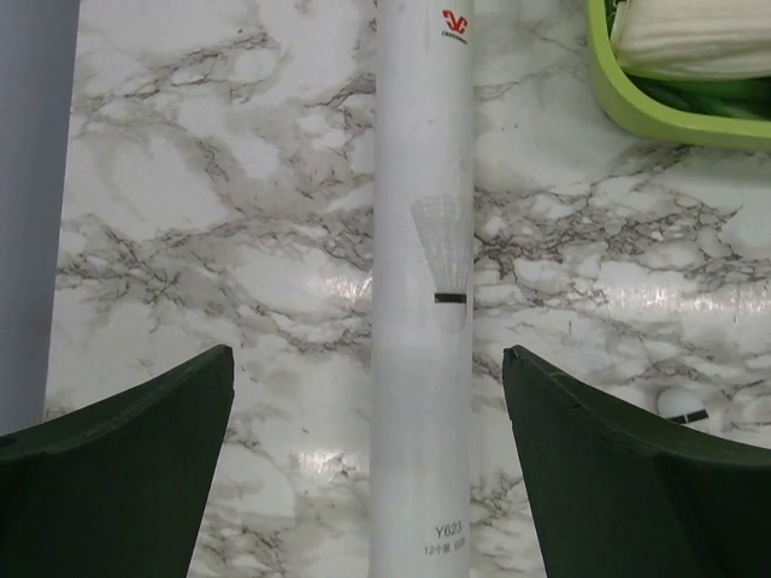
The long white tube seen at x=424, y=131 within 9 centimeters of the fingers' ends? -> no
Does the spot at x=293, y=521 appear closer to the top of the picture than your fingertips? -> no
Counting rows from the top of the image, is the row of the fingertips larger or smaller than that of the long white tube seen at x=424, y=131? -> larger
